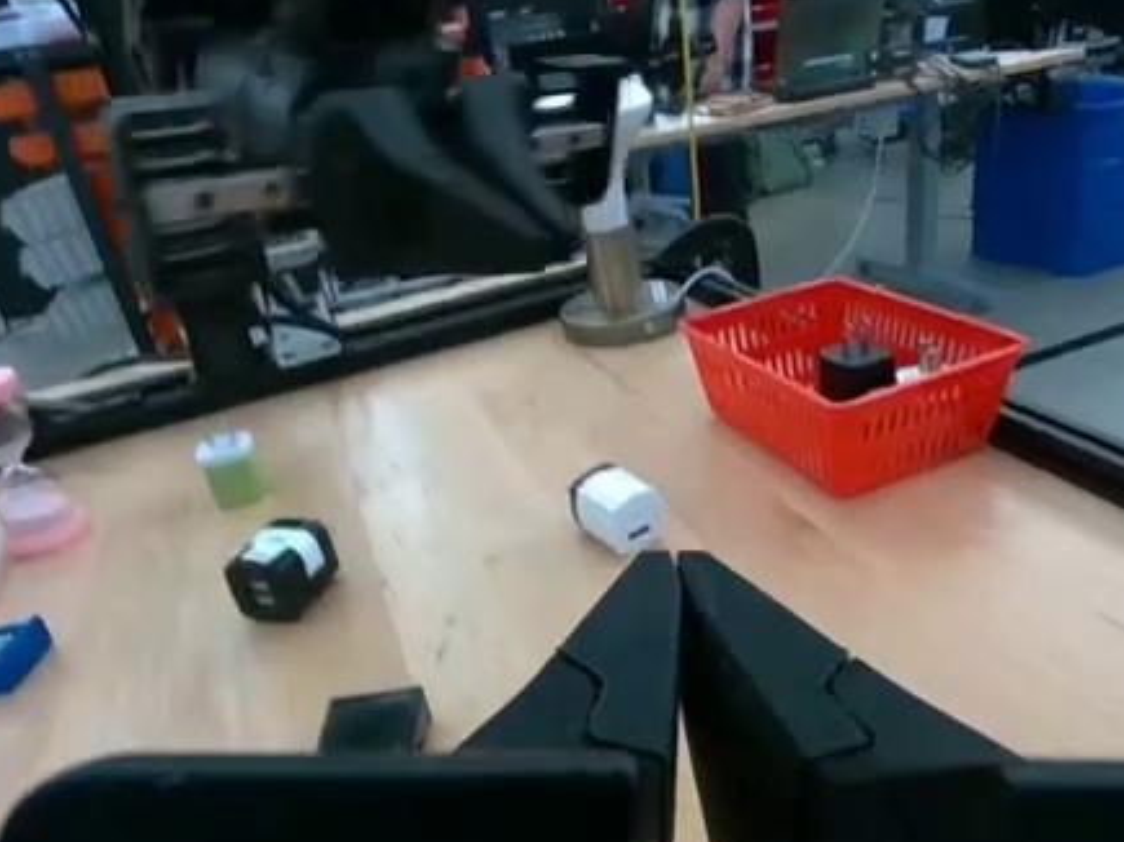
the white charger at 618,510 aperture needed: 1.2 in.
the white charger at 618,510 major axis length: 1.8 in.
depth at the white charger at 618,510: 14.6 in.
